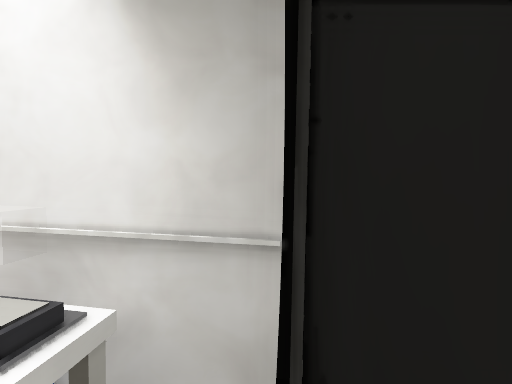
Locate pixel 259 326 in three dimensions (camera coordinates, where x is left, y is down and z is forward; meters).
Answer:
(-0.015, 0.576, 1.078)

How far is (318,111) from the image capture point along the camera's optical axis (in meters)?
0.68

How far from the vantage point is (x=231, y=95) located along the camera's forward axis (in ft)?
3.46

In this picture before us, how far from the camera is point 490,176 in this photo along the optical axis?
7.7cm

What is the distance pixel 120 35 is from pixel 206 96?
491 mm

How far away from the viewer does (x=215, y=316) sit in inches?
43.56

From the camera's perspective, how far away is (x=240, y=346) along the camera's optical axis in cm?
109.4

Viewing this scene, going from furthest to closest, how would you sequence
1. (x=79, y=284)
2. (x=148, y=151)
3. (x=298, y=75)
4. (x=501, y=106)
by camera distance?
1. (x=79, y=284)
2. (x=148, y=151)
3. (x=298, y=75)
4. (x=501, y=106)

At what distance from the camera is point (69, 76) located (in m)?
1.17

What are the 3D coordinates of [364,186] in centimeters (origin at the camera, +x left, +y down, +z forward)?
(-9.3, -0.5, 21.5)

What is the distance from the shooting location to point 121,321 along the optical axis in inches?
46.40

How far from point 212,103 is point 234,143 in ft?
0.64

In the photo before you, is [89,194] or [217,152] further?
[89,194]

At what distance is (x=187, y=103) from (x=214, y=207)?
0.46 m

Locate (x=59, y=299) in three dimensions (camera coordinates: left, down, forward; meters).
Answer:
(0.958, 0.524, 1.226)

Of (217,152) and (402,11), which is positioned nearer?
(402,11)

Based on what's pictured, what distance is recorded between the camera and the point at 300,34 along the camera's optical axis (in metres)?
1.00

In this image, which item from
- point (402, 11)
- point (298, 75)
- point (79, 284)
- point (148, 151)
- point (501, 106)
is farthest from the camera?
point (79, 284)

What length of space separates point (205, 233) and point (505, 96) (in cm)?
108.7

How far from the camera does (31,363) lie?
0.51 m

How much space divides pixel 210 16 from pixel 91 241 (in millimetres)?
1140

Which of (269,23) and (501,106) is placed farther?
(269,23)

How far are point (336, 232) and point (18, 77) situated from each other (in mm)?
1639
